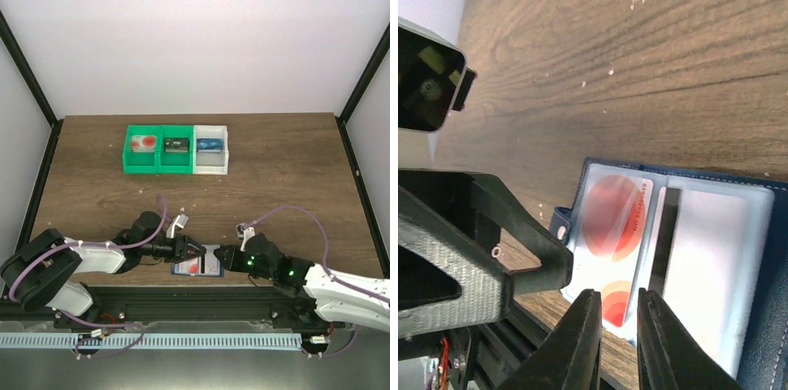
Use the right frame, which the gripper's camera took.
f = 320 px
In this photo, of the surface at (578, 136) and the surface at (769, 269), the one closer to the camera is the surface at (769, 269).
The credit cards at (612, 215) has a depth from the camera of 19.4 cm.
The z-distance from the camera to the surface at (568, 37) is 29.2 cm.
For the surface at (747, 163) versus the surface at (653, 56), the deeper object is the surface at (653, 56).
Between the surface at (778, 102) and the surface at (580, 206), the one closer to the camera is the surface at (778, 102).
